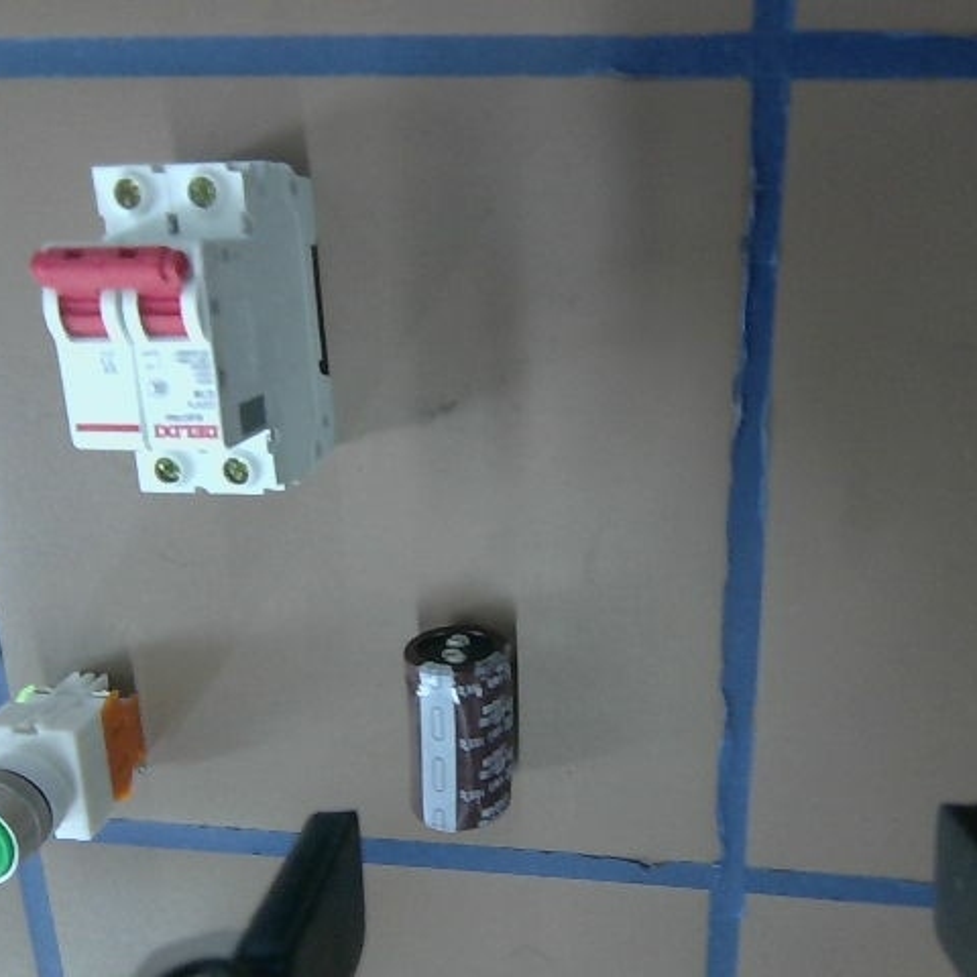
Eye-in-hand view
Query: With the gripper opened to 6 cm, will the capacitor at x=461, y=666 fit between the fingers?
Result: yes
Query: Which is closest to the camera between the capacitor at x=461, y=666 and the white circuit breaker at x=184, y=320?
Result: white circuit breaker
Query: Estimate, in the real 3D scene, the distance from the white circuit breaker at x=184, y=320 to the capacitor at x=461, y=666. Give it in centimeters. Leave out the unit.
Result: 11.6
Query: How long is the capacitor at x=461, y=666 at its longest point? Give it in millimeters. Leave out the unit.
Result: 57
